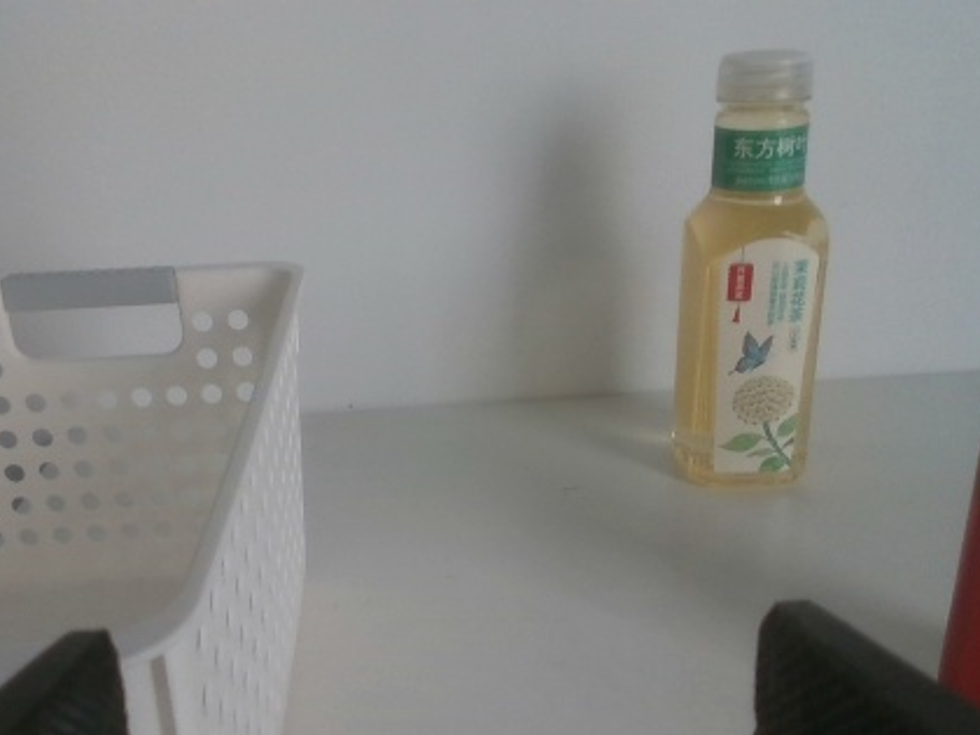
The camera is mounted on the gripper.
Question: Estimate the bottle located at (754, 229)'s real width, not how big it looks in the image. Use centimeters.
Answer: Around 6.2 cm across.

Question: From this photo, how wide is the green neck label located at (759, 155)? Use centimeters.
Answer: It measures about 2.5 cm.

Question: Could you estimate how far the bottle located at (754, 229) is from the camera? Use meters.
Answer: Somewhere near 0.466 m.

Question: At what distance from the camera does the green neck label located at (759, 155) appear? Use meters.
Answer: Close to 0.460 m.

